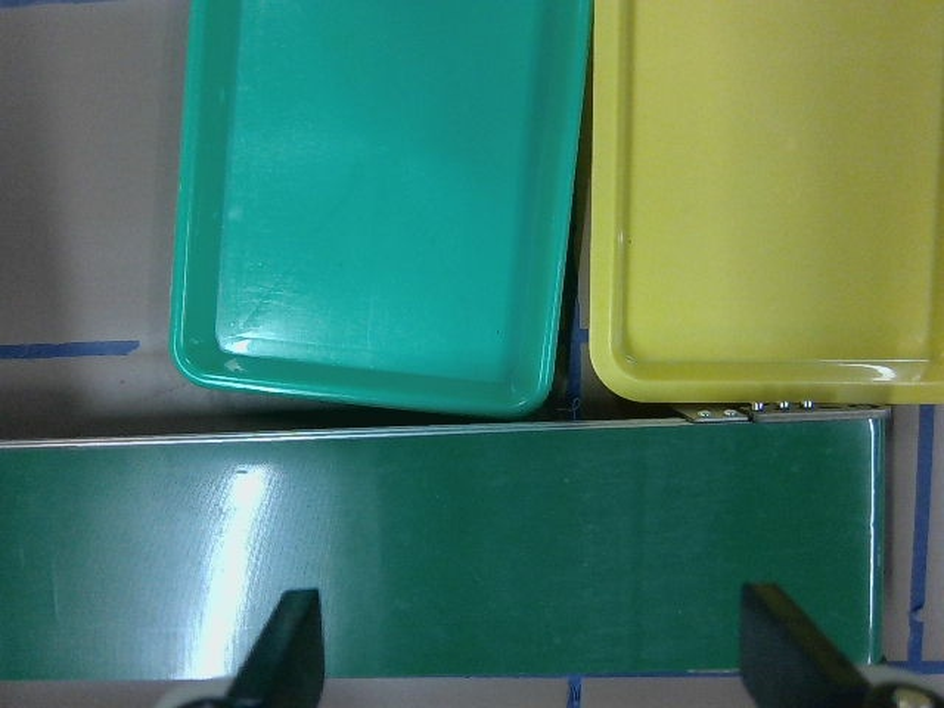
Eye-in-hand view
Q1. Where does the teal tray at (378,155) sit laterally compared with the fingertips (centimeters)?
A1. left by 8 centimeters

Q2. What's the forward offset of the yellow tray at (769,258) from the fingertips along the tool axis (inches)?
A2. 12 inches

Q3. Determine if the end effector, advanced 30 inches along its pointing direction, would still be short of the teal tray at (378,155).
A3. no

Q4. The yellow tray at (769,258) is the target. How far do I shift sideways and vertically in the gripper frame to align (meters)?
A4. right by 0.18 meters and up by 0.09 meters

